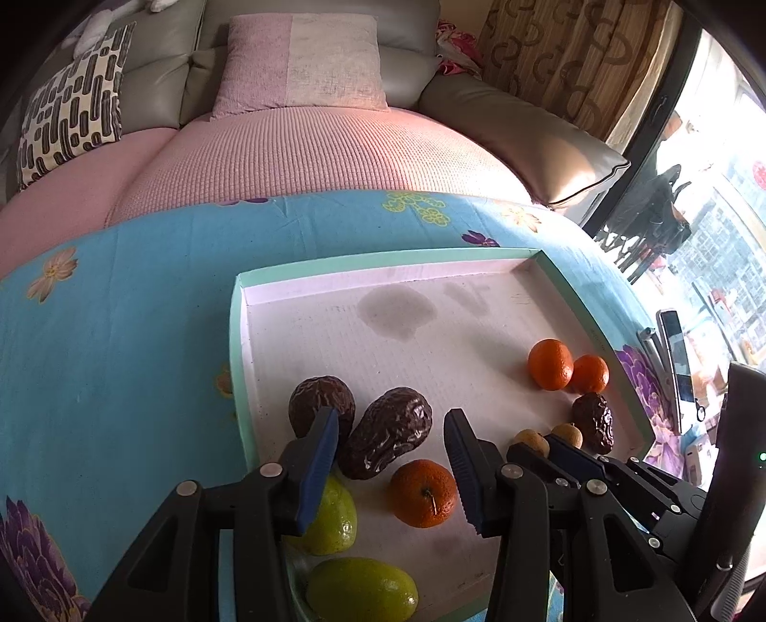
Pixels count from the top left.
In the picture, would the wrinkled dark date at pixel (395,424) be moved right or left to get to the tan fruit at pixel (533,439)?
=> right
Does the wrinkled dark date come in wider than 1.2 centimetres?
=> yes
Ignoring horizontal offset, is the tan fruit at pixel (533,439) down or up from the blue flowered cloth at pixel (142,344) in the frame?
=> down
In terms of the image's left and right, which way does the tan fruit at pixel (533,439) go to reach the blue flowered cloth at pixel (142,344)?
=> left
I'm trying to figure out the layout here. Is the orange fruit at pixel (421,489) on the left or the right of the blue flowered cloth at pixel (142,344) in the photo?
=> right
